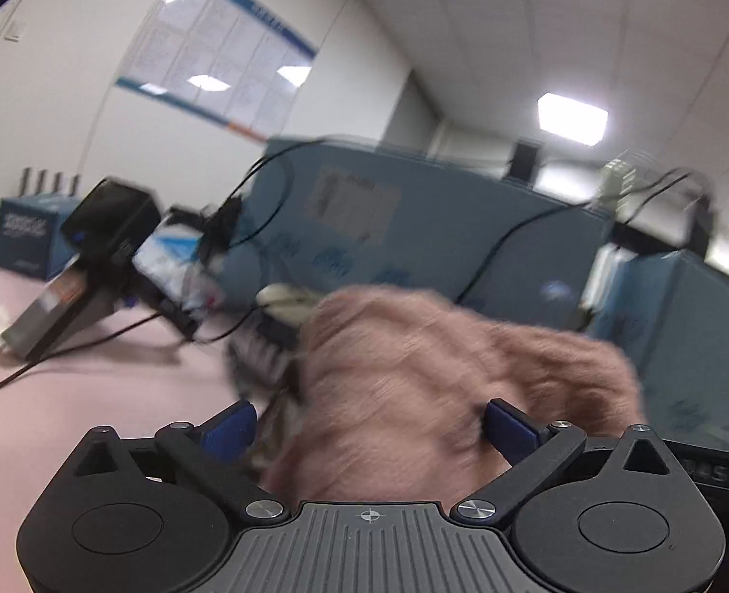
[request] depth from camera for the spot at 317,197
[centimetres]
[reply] 45.1 centimetres
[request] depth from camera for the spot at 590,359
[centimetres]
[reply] 14.6 centimetres
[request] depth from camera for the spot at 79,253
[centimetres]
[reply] 23.7 centimetres
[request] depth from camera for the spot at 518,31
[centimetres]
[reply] 184.3 centimetres
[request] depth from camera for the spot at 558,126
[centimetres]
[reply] 287.3 centimetres
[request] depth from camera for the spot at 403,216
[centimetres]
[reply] 38.8 centimetres
